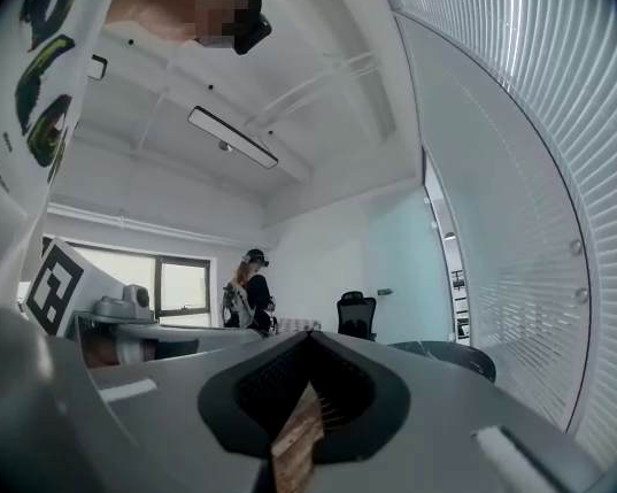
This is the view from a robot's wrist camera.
(1) Along the viewing direction, how far away is the spot at (387, 197)?
(a) 2.42 m
(b) 1.48 m
Solution: (a)
(2) What distance separates the spot at (309, 108) from the camera?
(a) 2.09 m
(b) 1.40 m
Solution: (a)
(3) Between the spot at (454, 300) and the spot at (385, 214), which is at greater depth?
(a) the spot at (454, 300)
(b) the spot at (385, 214)
Solution: (b)
(4) camera to the spot at (305, 225) distance pls
(a) 1.47 m
(b) 0.31 m
(c) 3.22 m
(d) 0.67 m
Solution: (c)
